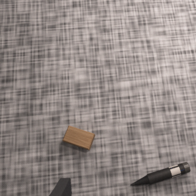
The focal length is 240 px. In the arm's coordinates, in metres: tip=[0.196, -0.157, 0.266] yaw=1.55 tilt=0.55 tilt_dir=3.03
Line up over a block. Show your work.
Block: at (79, 138)
Where the gripper would land: (126, 179)
Offset right in the image ≈ -0.080 m
Offset up in the image ≈ 0.069 m
Image right, in the arm's axes = (cos(yaw), sin(yaw)) = (cos(1.55), sin(1.55)) = (0.021, 1.000)
Image up, in the arm's axes = (-sin(yaw), cos(yaw)) = (-1.000, 0.021)
Move = offset right × image right + offset up × image up = -0.080 × (0.021, 1.000) + 0.069 × (-1.000, 0.021) = (-0.071, -0.079) m
Goal = tip + move = (0.196, -0.157) + (-0.071, -0.079) = (0.125, -0.236) m
Distance to move = √((-0.071)² + (-0.079)²) = 0.106 m
Lined up to begin with (within 0.02 m)? 0.106 ≥ 0.02, so no
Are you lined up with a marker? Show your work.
Marker: at (164, 174)
Where the gripper would land: (126, 179)
Offset right in the image ≈ 0.062 m
Offset up in the image ≈ 0.007 m
Image right, in the arm's axes = (cos(yaw), sin(yaw)) = (cos(1.55), sin(1.55)) = (0.021, 1.000)
Image up, in the arm's axes = (-sin(yaw), cos(yaw)) = (-1.000, 0.021)
Move = offset right × image right + offset up × image up = 0.062 × (0.021, 1.000) + 0.007 × (-1.000, 0.021) = (-0.006, 0.062) m
Goal = tip + move = (0.196, -0.157) + (-0.006, 0.062) = (0.190, -0.095) m
Distance to move = √((-0.006)² + 0.062²) = 0.062 m
Lined up (within 0.02 m)? 0.062 ≥ 0.02, so no
